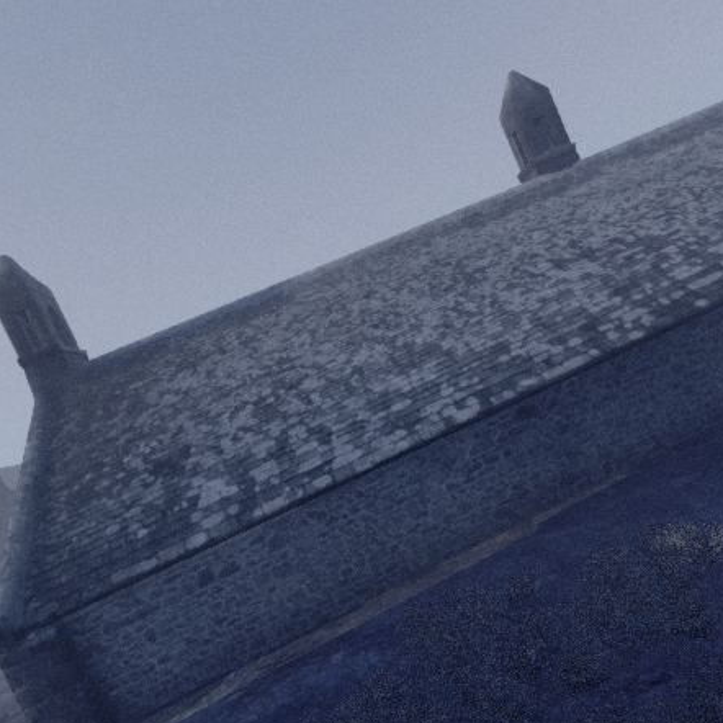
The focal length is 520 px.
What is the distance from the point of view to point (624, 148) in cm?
2039

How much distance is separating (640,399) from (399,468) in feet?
20.8

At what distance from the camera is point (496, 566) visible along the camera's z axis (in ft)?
34.1

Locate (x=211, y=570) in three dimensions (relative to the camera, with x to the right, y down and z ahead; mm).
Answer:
(-3343, 4723, 11482)

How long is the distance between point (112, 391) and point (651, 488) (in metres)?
15.1

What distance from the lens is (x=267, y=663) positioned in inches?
423

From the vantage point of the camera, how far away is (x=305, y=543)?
1171 cm

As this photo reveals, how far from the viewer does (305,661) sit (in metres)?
10.0

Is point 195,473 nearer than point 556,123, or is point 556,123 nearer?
point 195,473

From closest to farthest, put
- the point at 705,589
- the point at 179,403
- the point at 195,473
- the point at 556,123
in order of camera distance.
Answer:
the point at 705,589 < the point at 195,473 < the point at 179,403 < the point at 556,123

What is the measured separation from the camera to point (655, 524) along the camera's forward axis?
9.17 m

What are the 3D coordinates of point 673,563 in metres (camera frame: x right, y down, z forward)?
(4.64, 3.02, 7.24)

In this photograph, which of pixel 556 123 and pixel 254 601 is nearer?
pixel 254 601

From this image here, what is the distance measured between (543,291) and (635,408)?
419cm

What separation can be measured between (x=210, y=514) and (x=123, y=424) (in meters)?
4.82

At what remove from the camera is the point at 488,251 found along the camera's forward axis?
687 inches

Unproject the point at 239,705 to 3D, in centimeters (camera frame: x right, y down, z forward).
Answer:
(-232, 658, 943)

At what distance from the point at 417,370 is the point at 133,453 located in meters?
7.88

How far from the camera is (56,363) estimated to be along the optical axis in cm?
1709

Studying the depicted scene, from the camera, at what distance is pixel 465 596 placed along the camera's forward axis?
349 inches

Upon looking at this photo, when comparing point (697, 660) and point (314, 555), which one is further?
point (314, 555)

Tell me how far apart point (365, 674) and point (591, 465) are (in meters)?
7.45

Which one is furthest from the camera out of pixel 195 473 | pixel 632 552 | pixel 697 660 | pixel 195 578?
pixel 195 473
